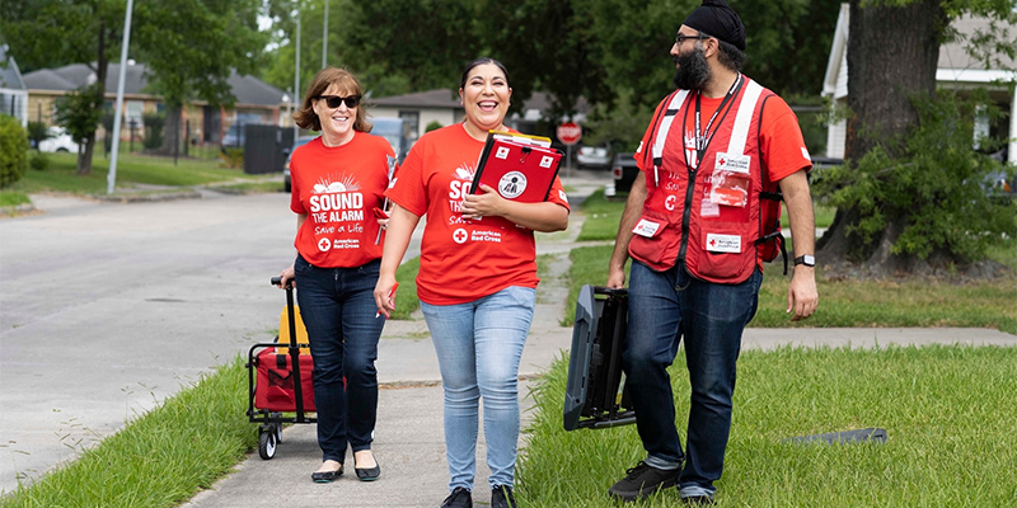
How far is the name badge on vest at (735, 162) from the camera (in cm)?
438.7
